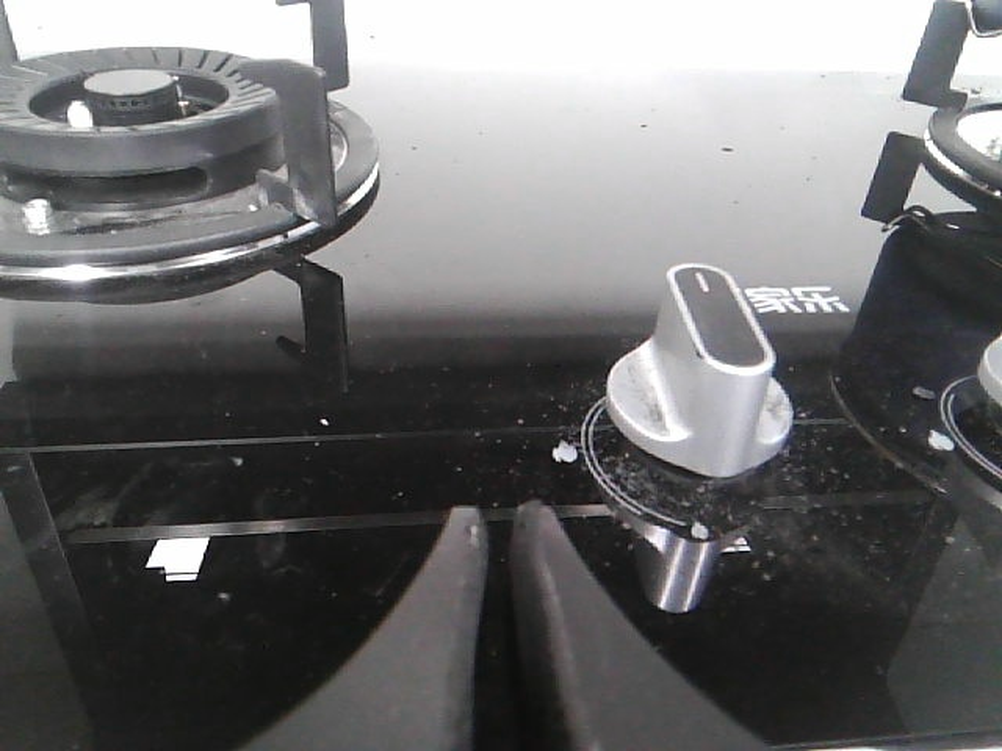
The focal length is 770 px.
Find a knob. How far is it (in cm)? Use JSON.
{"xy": [694, 395], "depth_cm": 17.1}
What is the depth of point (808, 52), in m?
0.582
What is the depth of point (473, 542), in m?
0.096
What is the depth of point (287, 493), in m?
0.178
